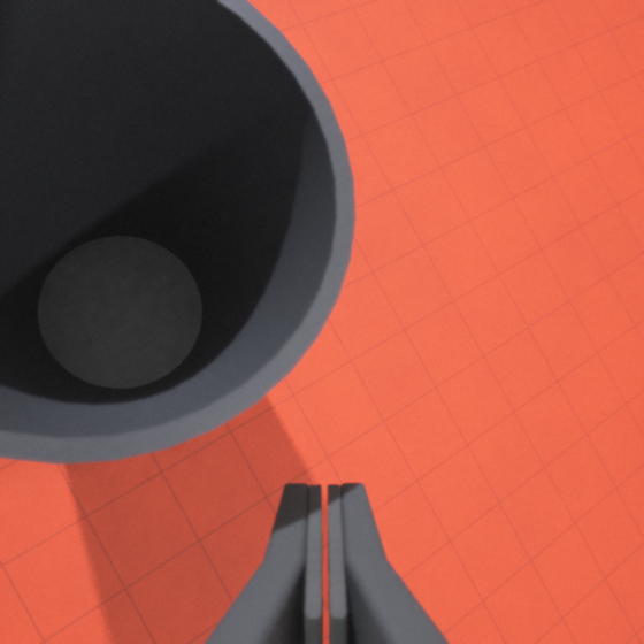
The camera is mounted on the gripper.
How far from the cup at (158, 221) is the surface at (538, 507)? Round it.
6 inches
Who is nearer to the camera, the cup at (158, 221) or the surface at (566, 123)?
The cup at (158, 221)
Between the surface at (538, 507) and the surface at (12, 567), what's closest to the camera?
The surface at (12, 567)
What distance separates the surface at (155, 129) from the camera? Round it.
5 inches
